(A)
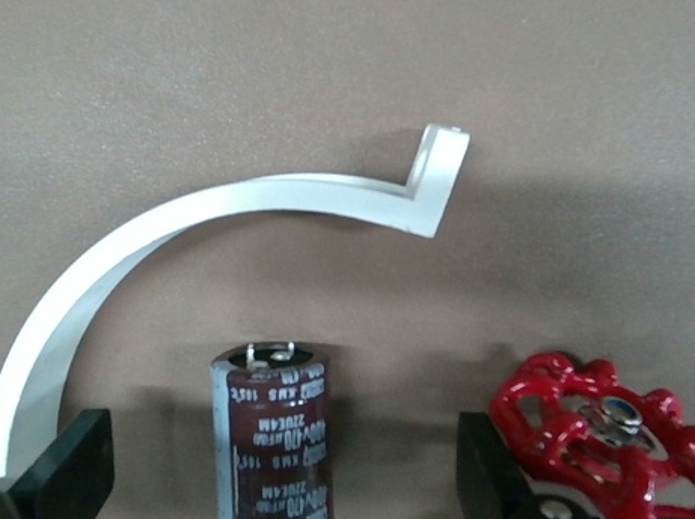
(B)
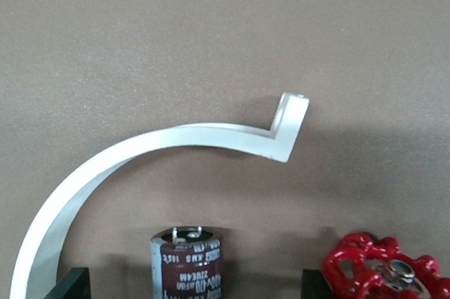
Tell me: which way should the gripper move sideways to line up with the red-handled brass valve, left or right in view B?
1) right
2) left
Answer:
1
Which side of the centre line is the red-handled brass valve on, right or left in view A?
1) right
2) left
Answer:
1
